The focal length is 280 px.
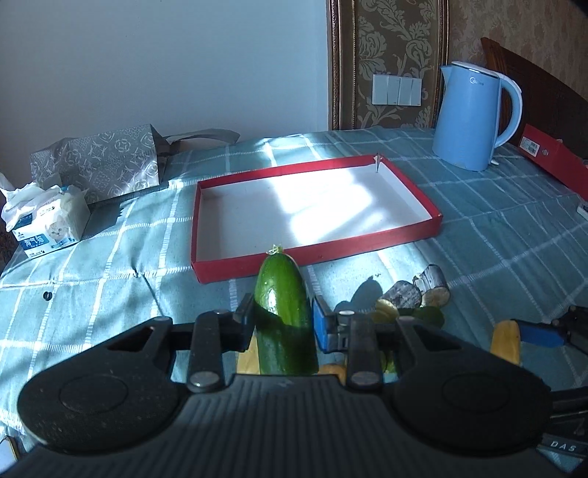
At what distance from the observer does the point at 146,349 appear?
7.0cm

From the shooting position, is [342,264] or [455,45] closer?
[342,264]

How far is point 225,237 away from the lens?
35.2 centimetres

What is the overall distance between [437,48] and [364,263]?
75.9 centimetres

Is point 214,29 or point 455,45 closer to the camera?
point 214,29

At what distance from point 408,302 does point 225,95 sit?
0.68 m

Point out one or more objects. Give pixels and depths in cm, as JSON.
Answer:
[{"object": "cut cucumber", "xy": [285, 313], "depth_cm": 13.2}, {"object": "blue kettle", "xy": [474, 118], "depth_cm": 43.8}, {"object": "red tray", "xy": [366, 241], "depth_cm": 30.2}]

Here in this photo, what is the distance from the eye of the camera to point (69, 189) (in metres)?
0.36

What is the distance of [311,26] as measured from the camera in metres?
0.59

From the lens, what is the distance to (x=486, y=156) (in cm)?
47.8

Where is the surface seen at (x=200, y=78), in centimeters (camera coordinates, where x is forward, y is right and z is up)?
(62.4, -22.7, 41.2)

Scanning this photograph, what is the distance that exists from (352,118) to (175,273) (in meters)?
0.62

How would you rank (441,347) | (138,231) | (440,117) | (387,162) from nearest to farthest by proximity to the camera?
(441,347) < (138,231) < (387,162) < (440,117)

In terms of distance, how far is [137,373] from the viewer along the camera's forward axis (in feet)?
0.18

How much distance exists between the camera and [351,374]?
63 mm

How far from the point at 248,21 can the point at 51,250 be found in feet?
2.25

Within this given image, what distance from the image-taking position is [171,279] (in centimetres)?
30.0

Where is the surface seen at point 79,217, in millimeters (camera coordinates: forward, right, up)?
(371, -352, 27)
